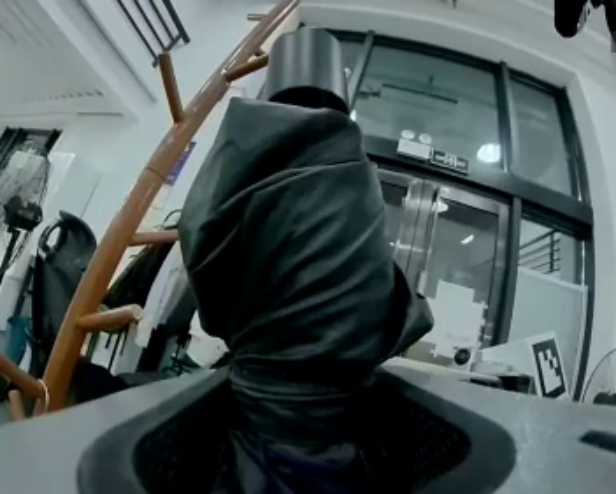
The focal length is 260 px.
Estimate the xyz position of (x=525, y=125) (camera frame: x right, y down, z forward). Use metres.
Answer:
(2.295, -1.251, 2.208)

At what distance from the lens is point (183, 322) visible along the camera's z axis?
1.316 metres

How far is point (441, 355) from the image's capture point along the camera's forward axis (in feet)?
5.556

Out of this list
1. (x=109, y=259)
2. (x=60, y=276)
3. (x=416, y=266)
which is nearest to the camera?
(x=109, y=259)

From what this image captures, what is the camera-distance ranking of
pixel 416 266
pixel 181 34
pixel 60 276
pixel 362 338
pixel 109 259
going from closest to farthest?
pixel 362 338 < pixel 109 259 < pixel 60 276 < pixel 416 266 < pixel 181 34

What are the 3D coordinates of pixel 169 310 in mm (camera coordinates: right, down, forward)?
(-783, 363, 1371)

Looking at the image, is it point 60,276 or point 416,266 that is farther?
point 416,266

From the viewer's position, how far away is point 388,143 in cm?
213.4

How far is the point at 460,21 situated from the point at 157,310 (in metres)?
4.077

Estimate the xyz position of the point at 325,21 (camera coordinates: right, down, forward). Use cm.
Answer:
(25.4, -282.2, 272.8)

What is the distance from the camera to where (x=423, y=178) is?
2065mm

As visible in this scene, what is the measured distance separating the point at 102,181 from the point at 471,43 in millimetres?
4291

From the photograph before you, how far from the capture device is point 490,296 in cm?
177.2

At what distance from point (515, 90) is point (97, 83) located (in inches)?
171.89

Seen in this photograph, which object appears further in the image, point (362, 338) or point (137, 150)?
point (137, 150)

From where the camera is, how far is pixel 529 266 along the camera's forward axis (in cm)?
181.3

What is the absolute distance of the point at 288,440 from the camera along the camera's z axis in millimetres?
81

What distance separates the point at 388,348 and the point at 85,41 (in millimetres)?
2774

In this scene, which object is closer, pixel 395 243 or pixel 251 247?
pixel 251 247

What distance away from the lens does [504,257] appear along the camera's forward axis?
182.8cm

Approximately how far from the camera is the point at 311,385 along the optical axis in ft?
0.272

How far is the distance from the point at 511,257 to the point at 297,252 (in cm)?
229.7

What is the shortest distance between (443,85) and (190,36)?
3083mm
